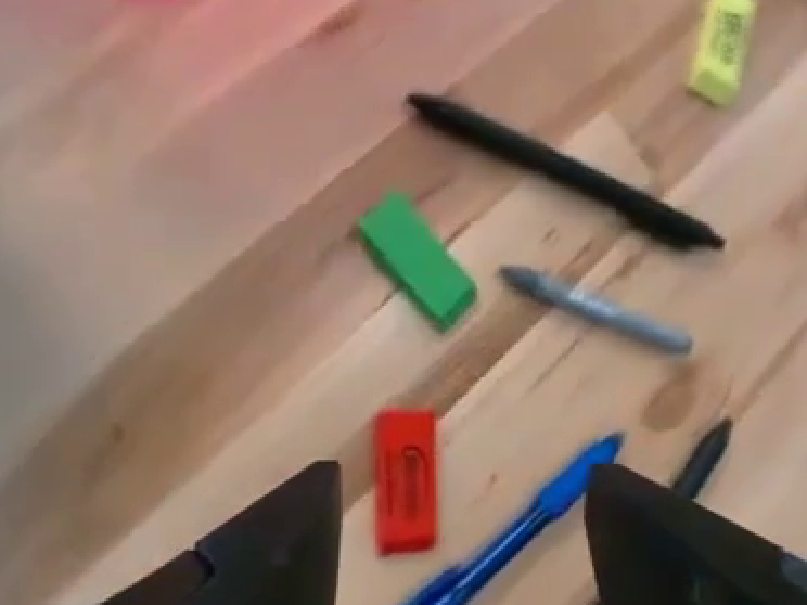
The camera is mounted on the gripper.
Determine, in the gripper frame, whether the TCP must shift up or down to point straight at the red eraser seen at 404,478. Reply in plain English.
To aim directly at the red eraser seen at 404,478, the end effector must shift, in its own frame, down.
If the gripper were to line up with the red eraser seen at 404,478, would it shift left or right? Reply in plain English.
In this image, the red eraser seen at 404,478 sits on the gripper's left.
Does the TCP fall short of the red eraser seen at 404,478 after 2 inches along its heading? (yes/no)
yes
